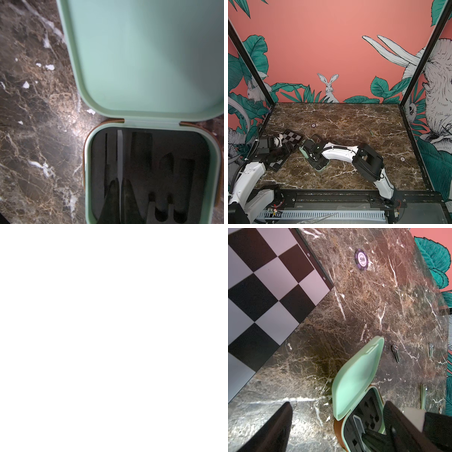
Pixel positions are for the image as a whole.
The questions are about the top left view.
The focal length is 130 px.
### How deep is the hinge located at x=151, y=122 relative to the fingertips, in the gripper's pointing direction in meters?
0.034m

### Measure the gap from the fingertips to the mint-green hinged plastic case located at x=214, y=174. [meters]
0.087m

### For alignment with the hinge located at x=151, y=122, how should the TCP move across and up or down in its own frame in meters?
right: 0.029m / up: 0.033m

